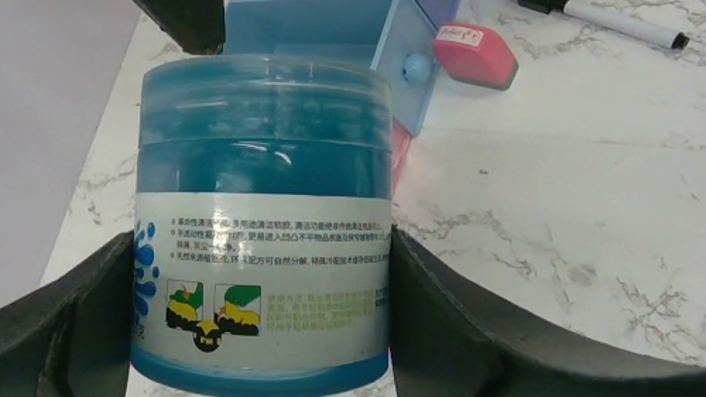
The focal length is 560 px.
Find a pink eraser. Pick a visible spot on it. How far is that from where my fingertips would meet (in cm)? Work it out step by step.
Where the fingertips would meet: pixel (264, 245), depth ≈ 14.9 cm
Pink eraser: pixel (475, 54), depth ≈ 33.8 cm
Forward = object depth - fingertip depth = 33.8 - 14.9 = 18.9 cm
Right of the fingertips ≈ 12.7 cm
Down from the fingertips ≈ -9.3 cm
Total distance = √(forward² + right² + down²) = √(18.9² + 12.7² + (-9.3)²) = 24.6 cm
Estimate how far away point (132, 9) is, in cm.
68.2
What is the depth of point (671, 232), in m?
0.287
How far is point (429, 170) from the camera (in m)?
0.383
